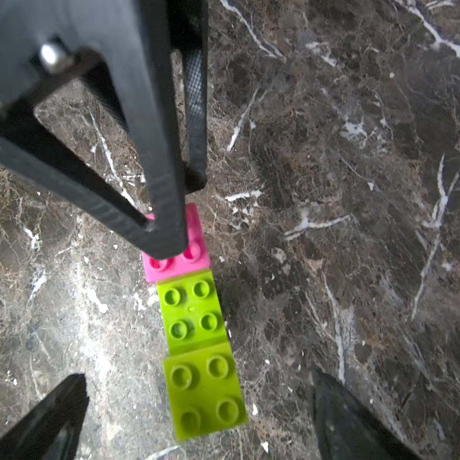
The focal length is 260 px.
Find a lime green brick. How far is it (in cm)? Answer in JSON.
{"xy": [203, 385], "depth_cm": 10.9}
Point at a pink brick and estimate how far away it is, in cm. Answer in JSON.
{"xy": [193, 261], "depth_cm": 11.9}
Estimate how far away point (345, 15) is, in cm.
32.4
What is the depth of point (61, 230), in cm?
28.6
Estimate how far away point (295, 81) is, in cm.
30.8
